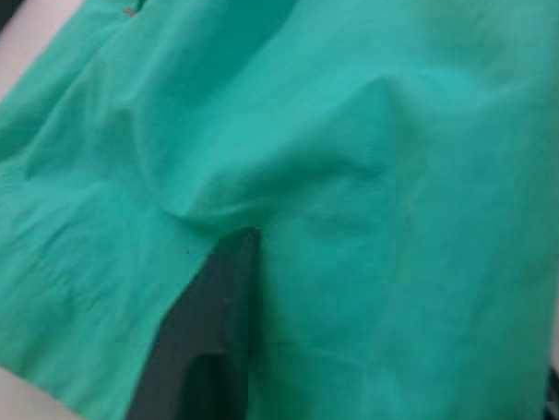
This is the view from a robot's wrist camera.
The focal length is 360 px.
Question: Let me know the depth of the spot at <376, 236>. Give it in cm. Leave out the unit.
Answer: 7.7

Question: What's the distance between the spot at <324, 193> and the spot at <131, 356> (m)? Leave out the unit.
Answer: 0.067

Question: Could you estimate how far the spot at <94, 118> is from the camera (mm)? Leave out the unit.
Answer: 130

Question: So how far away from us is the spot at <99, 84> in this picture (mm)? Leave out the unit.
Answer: 131

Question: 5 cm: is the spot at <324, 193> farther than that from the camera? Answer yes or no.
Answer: yes

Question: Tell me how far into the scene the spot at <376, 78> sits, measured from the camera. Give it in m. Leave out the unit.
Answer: 0.077

